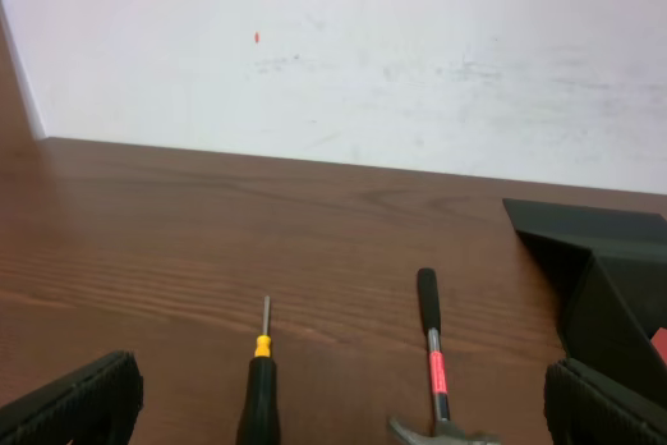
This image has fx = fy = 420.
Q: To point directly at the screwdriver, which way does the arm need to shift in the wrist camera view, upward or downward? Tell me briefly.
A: Nudge it down.
